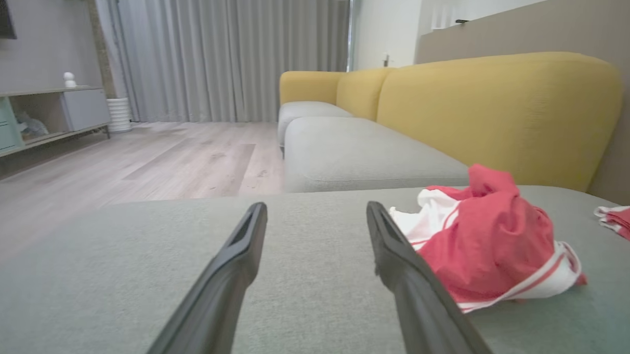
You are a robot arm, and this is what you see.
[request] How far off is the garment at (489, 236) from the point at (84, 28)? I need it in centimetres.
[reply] 383.0
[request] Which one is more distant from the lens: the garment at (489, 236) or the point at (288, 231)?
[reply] point at (288, 231)
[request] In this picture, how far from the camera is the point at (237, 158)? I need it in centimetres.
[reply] 197.2
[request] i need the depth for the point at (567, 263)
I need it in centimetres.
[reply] 21.7
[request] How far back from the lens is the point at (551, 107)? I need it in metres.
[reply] 0.636
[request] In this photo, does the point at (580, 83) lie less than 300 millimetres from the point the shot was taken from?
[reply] no
